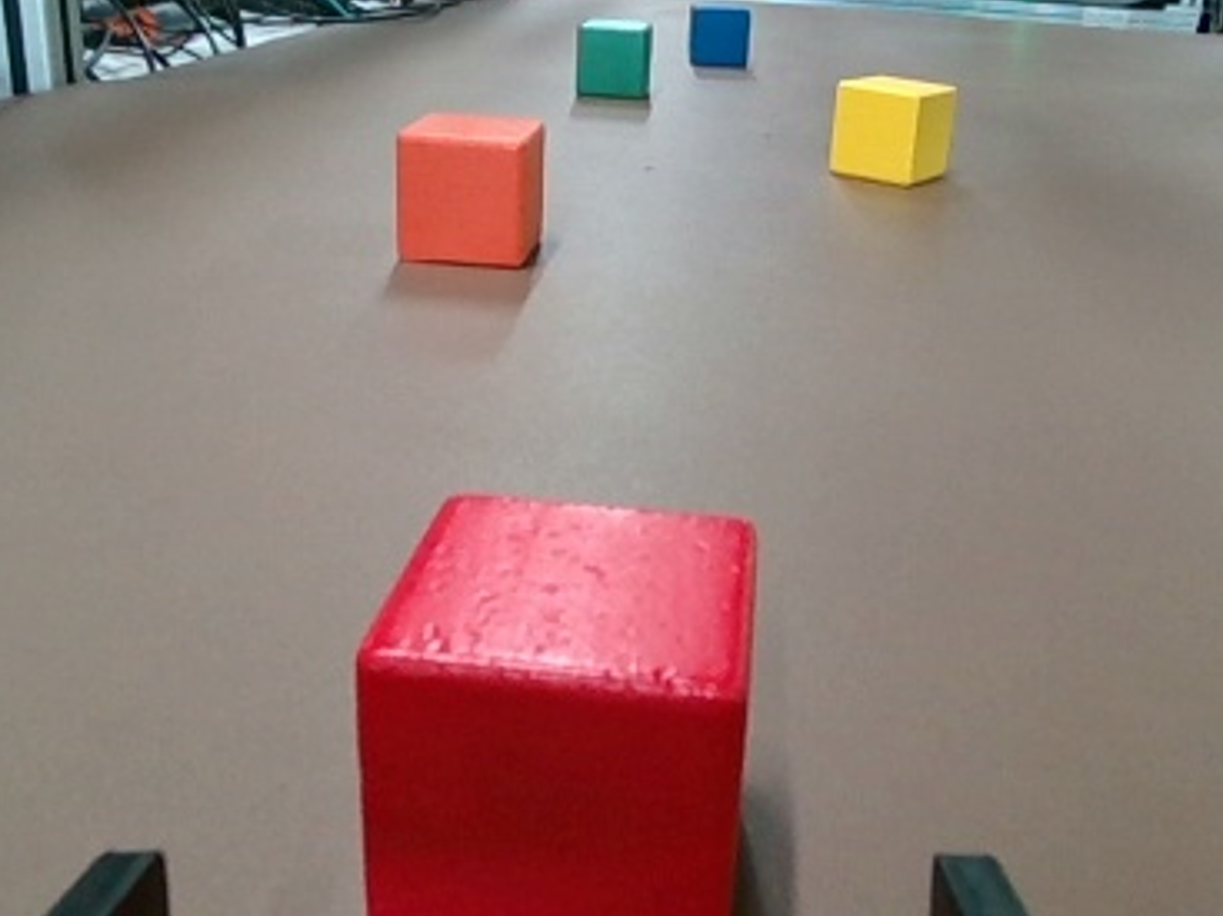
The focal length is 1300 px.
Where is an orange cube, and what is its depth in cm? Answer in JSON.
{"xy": [464, 168], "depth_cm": 48.6}
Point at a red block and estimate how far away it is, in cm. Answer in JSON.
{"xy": [551, 664], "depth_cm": 16.3}
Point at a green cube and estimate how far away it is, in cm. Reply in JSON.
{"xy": [611, 48], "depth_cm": 92.1}
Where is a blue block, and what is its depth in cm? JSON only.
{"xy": [714, 24], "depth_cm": 113.7}
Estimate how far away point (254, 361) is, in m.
0.39
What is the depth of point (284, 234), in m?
0.53
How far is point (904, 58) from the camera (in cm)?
127.0
